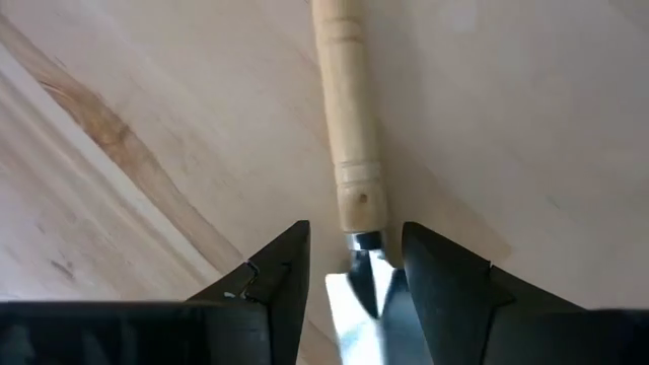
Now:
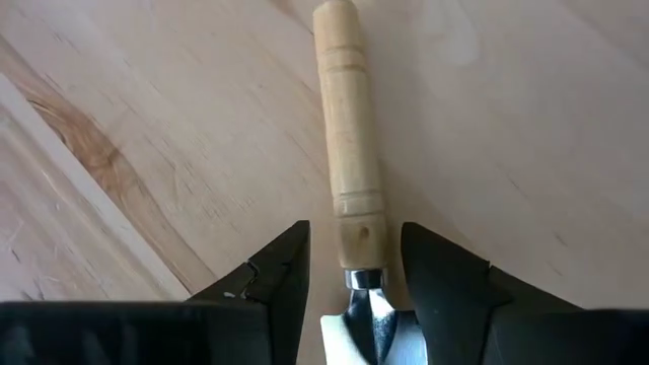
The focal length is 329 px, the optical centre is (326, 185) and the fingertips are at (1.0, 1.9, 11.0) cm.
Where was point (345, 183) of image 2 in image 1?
[344, 152]
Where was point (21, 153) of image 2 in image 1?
[37, 133]
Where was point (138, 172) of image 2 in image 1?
[149, 148]
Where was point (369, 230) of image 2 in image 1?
[368, 197]
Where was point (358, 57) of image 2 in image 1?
[355, 28]
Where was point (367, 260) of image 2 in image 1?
[366, 224]
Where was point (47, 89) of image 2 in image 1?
[54, 69]
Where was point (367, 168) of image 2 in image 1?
[365, 138]
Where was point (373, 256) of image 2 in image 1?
[372, 220]
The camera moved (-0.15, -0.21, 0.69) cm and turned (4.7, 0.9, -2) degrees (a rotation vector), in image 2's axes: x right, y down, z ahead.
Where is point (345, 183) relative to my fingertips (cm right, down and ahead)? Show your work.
Match in image 1: (344, 152)
Lens distortion: small
Corrected for the turn = (344, 152) rotated by (-4.7, -0.9, 2) degrees = (339, 180)
Parallax in x = 339 - 345 = -6 px, too small to triangulate
Depth ~ 11.4 cm
Right of the camera = (x - centre x) * depth / focal length = (345 - 326) * 11.4 / 329 = 0.7 cm
Down from the camera = (y - centre y) * depth / focal length = (183 - 185) * 11.4 / 329 = -0.1 cm
From the fingertips = (right, down, depth) - fingertips = (0.7, -0.1, 11.4) - (1.0, 1.9, 11.0) = (-0.3, -2.0, 0.4) cm
Would closing now pinch that exact spot? maybe
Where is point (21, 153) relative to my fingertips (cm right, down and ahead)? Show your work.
Match in image 1: (37, 133)
Lens distortion: small
Corrected for the turn = (37, 133) rotated by (-4.7, -0.9, 2) degrees = (32, 150)
Parallax in x = 32 - 21 = 11 px
Pixels from centre = 32 - 326 = -294 px
Depth = (focal length * move right - pixels from centre * move ahead) / parallax = (329 * (-0.15) - (-294) * 0.69) / 11 = (-49.35 - (-202.86)) / 11 = 153.51 / 11 = 14.0 cm
Right of the camera = (x - centre x) * depth / focal length = (21 - 326) * 14.0 / 329 = -13.0 cm
Down from the camera = (y - centre y) * depth / focal length = (153 - 185) * 14.0 / 329 = -1.4 cm
From the fingertips = (right, down, depth) - fingertips = (-13.0, -1.4, 14.0) - (1.0, 1.9, 11.0) = (-14.0, -3.3, 3.0) cm
Would closing now pinch that exact spot? no
